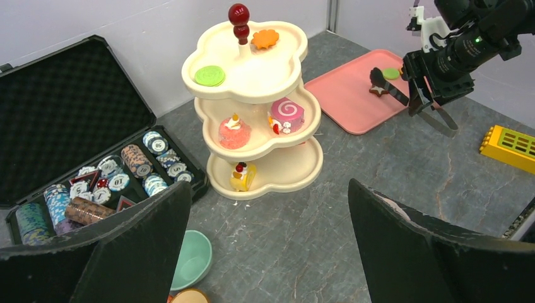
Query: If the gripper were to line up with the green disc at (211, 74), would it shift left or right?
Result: left
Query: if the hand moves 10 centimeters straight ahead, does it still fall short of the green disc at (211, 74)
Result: Yes.
